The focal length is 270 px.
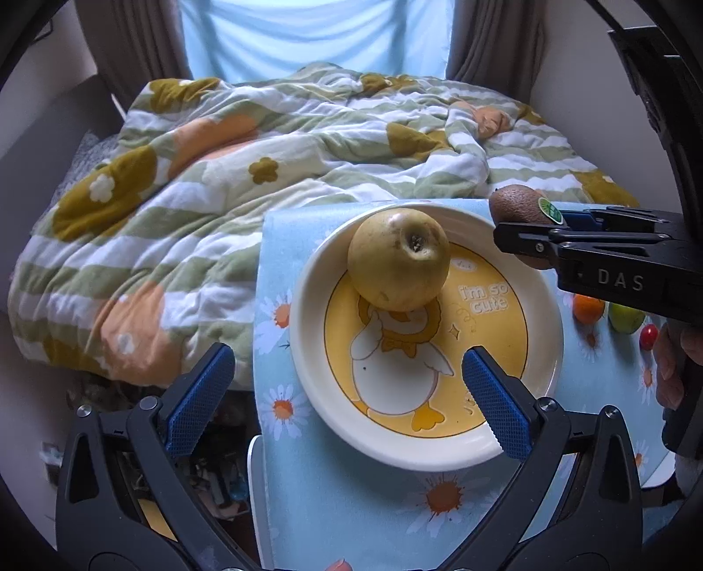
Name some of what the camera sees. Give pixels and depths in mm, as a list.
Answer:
- cream duck-print plate (303, 308): 172 mm

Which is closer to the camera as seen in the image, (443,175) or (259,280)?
(259,280)

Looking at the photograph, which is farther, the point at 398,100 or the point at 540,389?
the point at 398,100

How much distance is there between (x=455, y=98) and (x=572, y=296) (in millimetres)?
851

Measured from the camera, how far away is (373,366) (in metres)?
0.176

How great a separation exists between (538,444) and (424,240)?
13.3 cm

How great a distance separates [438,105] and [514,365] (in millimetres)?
872

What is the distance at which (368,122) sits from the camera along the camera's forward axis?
1.983ft

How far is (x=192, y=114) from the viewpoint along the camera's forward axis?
0.588 meters

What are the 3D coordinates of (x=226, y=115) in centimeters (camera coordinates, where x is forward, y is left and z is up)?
(56.2, 31.4, 39.3)

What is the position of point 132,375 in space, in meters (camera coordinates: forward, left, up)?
(0.373, 0.428, -0.212)

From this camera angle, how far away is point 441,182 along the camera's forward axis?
474mm

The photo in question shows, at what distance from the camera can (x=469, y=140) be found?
55.8 cm

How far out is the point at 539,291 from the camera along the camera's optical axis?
178 millimetres

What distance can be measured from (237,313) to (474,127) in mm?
736

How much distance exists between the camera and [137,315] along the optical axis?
1.293 feet

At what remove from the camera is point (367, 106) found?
785 mm

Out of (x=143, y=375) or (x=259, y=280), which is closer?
(x=259, y=280)
